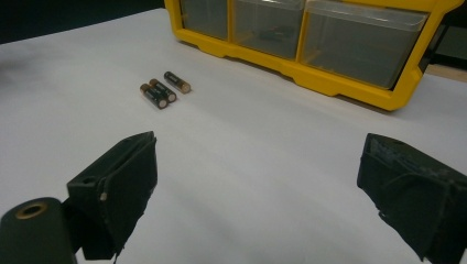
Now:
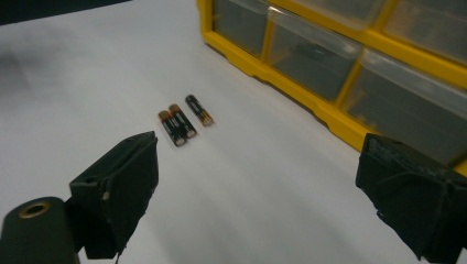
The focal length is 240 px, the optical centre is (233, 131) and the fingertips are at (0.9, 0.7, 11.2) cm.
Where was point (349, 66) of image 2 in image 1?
[300, 19]
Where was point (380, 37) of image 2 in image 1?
out of view
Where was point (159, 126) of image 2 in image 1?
[142, 98]
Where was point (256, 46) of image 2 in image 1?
[222, 30]
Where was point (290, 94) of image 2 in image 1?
[257, 62]
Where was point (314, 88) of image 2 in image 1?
[276, 51]
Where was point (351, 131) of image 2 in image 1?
[314, 76]
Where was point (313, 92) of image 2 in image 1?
[276, 55]
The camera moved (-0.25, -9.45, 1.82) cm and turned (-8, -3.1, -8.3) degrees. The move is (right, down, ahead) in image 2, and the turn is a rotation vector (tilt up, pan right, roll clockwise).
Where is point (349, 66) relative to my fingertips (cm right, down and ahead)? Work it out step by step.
In image 1: (300, 19)
Lens distortion: small
Corrected for the turn = (300, 19) rotated by (8, 3.1, 8.3) degrees = (340, -14)
Shift in y = -14 - 66 = -80 px
Pixels from centre = -14 - 131 = -145 px
Depth = (focal length * move down - pixels from centre * move ahead) / shift = (240 * (-9.45) - (-145) * 1.82) / (-80) = (-2268 - (-263.9)) / (-80) = -2004.1 / (-80) = 25.1 cm
Right of the camera ≈ 12.3 cm
Down from the camera ≈ -6.9 cm
From the fingertips = (right, down, depth) - fingertips = (12.3, -6.9, 25.1) - (0.9, 0.7, 11.2) = (11.4, -7.6, 13.9) cm
Between the fingers? no
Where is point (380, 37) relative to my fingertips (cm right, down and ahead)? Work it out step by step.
In image 1: out of view, so can't triangulate
Depth ≈ 21.2 cm
Right of the camera ≈ 13.2 cm
Down from the camera ≈ -8.4 cm
From the fingertips = (right, down, depth) - fingertips = (13.2, -8.4, 21.2) - (0.9, 0.7, 11.2) = (12.3, -9.1, 10.0) cm
Between the fingers? no
